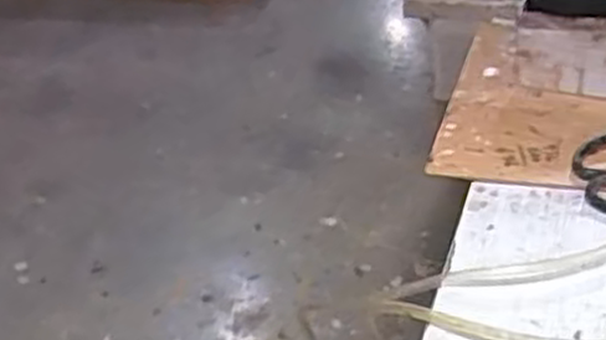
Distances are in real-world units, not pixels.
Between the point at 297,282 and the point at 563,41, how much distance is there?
1264 millimetres

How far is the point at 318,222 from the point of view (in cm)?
219.9

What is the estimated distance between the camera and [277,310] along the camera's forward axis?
1.97 m

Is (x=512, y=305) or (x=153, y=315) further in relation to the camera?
(x=153, y=315)

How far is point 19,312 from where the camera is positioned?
2.13 meters

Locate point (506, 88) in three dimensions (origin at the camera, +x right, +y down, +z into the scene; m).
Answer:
(0.191, -0.077, 0.879)

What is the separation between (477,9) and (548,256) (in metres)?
0.40

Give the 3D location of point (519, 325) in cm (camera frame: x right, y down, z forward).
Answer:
(14.8, 10.7, 63.0)

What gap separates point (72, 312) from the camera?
2093 mm

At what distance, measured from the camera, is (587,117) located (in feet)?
2.69

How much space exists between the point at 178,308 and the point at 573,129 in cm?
136.9

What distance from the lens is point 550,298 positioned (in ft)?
2.12

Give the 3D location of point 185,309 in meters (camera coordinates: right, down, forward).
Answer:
(-0.249, 0.299, 2.036)

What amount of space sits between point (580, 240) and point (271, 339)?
1.32m

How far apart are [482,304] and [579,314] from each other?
6.8 cm

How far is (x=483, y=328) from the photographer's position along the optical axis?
623 millimetres

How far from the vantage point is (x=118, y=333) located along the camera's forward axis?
1987mm

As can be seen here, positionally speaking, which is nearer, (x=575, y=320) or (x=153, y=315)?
(x=575, y=320)

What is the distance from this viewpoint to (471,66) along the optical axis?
941mm

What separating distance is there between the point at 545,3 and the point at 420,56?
1909 millimetres
